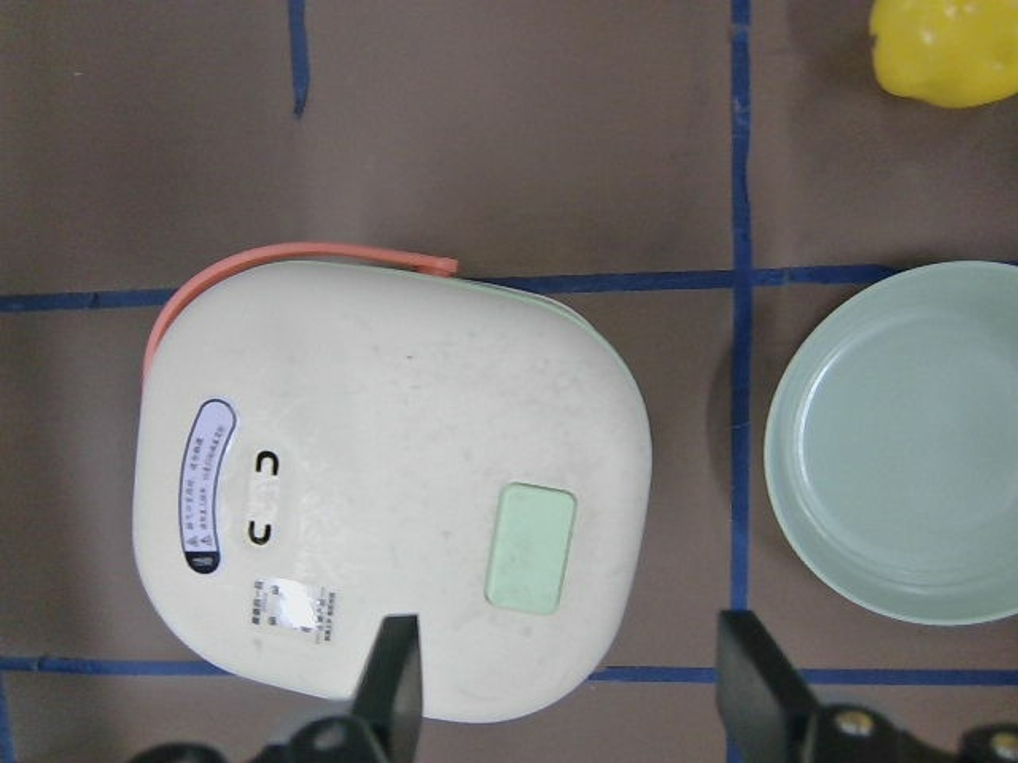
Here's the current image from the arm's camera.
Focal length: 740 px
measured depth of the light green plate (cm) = 41
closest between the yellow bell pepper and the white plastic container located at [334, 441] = white plastic container
